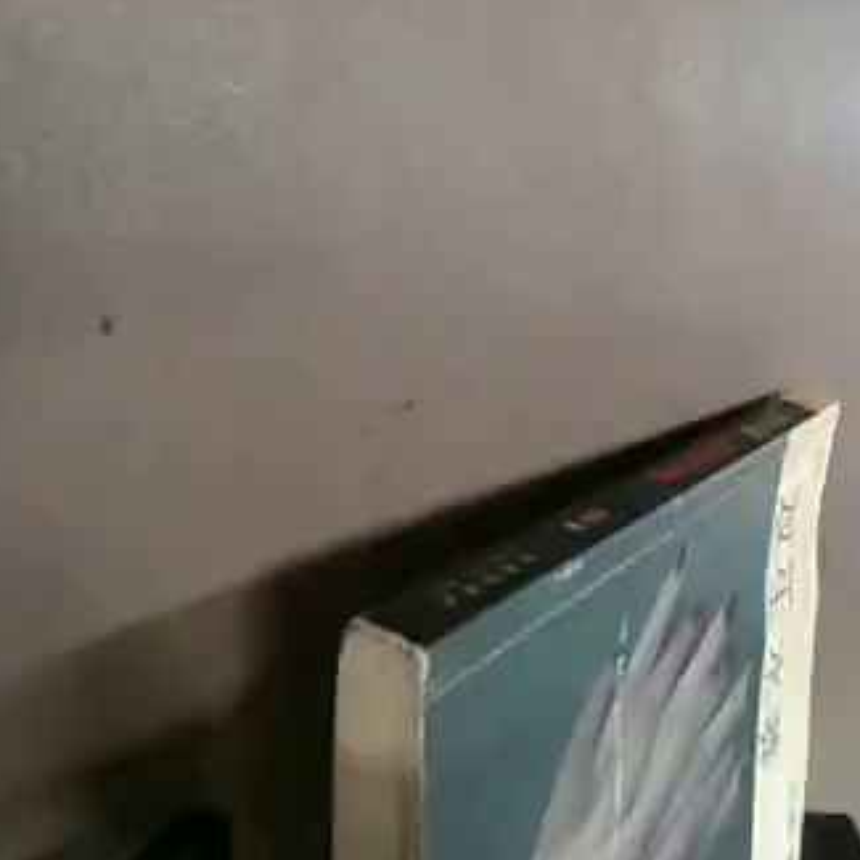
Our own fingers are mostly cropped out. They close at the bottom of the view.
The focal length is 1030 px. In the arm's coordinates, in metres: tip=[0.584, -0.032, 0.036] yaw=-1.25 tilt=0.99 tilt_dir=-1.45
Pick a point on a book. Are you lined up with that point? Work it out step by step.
Book: at (575, 729)
Spot straight below the gripper: (505, 824)
Error right in the image: about 0.024 m
Error up in the image: about 0.005 m
Image right, in the arm's axes = (cos(yaw), sin(yaw)) = (cos(-1.25), sin(-1.25)) = (0.315, -0.949)
Image up, in the arm's axes = (-sin(yaw), cos(yaw)) = (0.949, 0.315)
Move = error right * image right + error up * image up = 0.024 * (0.315, -0.949) + 0.005 * (0.949, 0.315) = (0.012, -0.021) m
New position = tip + move = (0.584, -0.032) + (0.012, -0.021) = (0.596, -0.053) m
Length of the move = sqrt(0.012^2 + (-0.021)^2) = 0.024 m
Lined up (within 0.02 m)? 0.024 >= 0.02, so no
